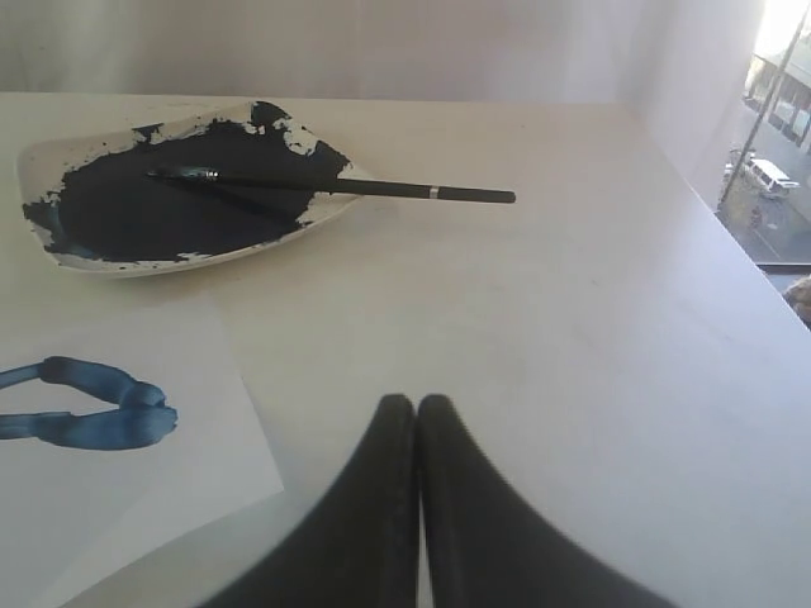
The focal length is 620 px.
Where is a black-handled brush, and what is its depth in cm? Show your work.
Pixel: (184, 174)
Edge pixels: (149, 171), (515, 199)
Size in pixels = √((515 - 149)² + (199 - 171)²) = 367 px
Actual size ≈ 31.5 cm
Depth = focal length · actual size / size in pixels = 620 · 31.5 / 367 = 53.2 cm
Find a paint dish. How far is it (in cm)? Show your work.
Pixel: (103, 218)
Edge pixels: (28, 222), (349, 161)
Size in pixels = √((349 - 28)² + (222 - 161)²) = 327 px
Actual size ≈ 24.8 cm
Depth = focal length · actual size / size in pixels = 620 · 24.8 / 327 = 47.0 cm
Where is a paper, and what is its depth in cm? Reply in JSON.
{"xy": [110, 484], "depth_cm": 29.5}
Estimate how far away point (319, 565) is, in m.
0.065
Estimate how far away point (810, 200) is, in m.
2.038
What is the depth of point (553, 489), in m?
0.301
